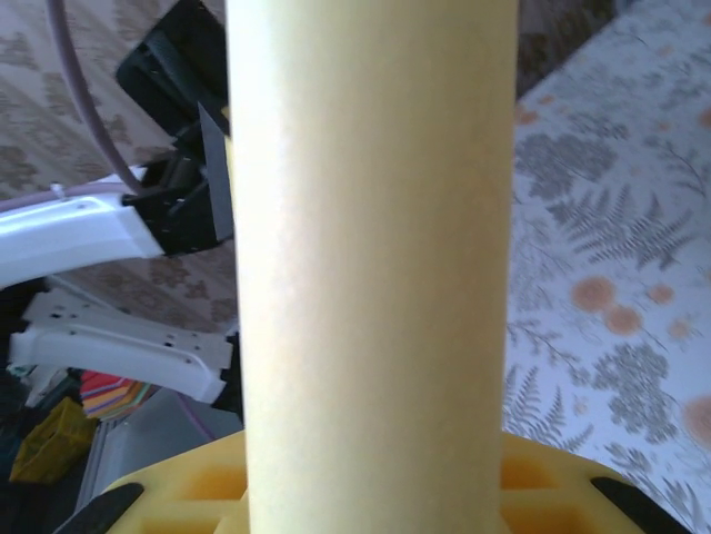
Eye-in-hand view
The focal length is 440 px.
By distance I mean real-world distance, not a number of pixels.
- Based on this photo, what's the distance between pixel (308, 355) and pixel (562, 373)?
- around 16.2 in
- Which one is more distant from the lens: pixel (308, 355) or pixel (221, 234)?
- pixel (221, 234)
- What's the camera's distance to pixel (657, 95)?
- around 20.5 in
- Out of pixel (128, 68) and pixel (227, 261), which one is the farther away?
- pixel (227, 261)
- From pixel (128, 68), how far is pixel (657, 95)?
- around 22.5 in
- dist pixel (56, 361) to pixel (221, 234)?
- around 13.1 in
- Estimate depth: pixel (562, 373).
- around 15.8 in
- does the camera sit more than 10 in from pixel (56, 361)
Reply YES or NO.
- YES
